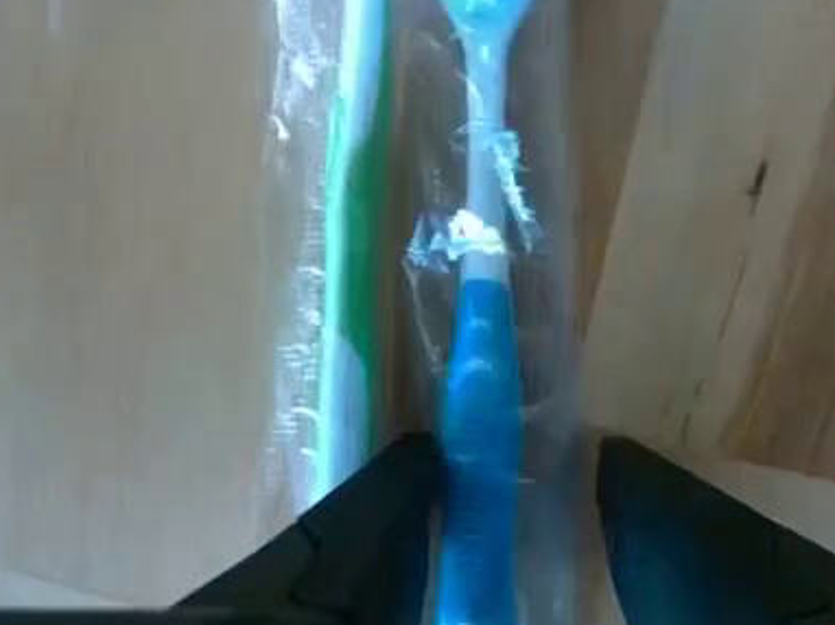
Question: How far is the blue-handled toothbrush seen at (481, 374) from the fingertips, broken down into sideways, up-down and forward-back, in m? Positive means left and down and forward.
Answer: [0.006, -0.019, -0.005]

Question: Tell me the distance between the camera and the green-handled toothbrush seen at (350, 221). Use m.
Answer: 0.099

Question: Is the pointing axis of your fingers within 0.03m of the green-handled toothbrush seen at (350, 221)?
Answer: Nope

